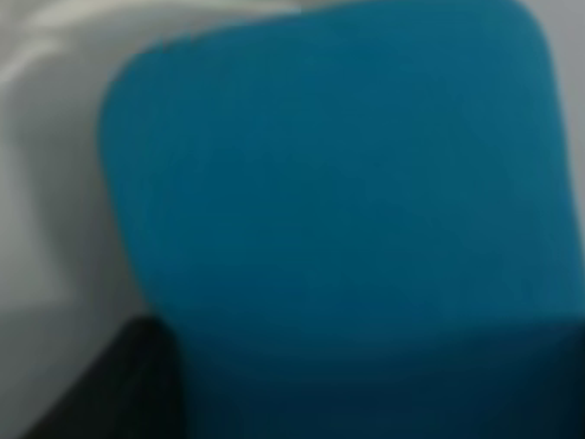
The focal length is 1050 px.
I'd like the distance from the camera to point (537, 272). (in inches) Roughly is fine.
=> 4 in
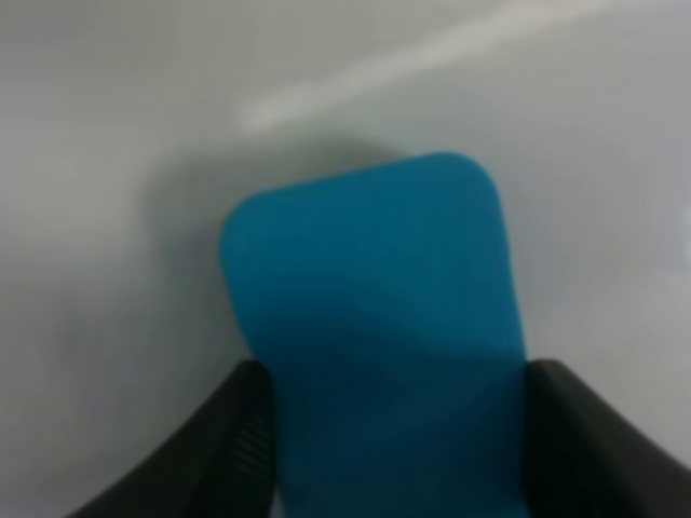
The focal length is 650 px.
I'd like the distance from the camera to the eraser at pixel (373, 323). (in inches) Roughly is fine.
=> 4 in
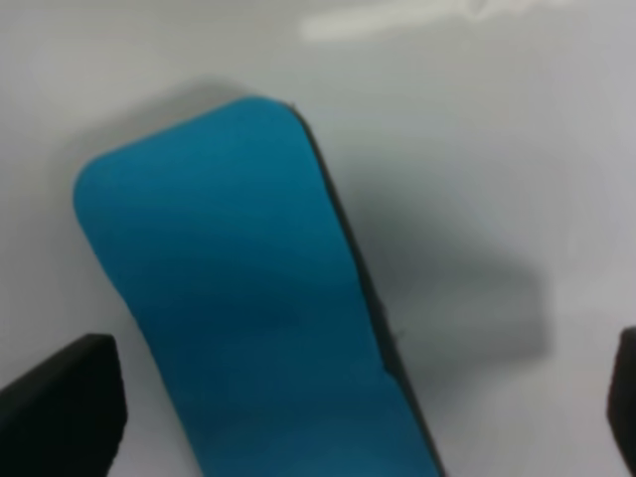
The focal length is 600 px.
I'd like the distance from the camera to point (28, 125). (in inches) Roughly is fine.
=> 5 in
